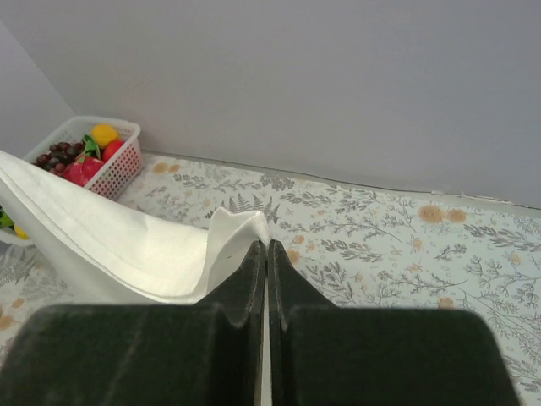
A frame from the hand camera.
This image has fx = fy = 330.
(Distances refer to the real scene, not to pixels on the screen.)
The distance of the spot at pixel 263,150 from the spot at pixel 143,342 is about 705 mm.
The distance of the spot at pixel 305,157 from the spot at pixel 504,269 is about 393 mm.
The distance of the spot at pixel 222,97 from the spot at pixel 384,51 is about 315 mm.
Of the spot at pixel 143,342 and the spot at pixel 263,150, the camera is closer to the spot at pixel 143,342.
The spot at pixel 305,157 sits 689 mm from the camera.
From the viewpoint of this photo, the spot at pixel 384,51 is 461 mm away.
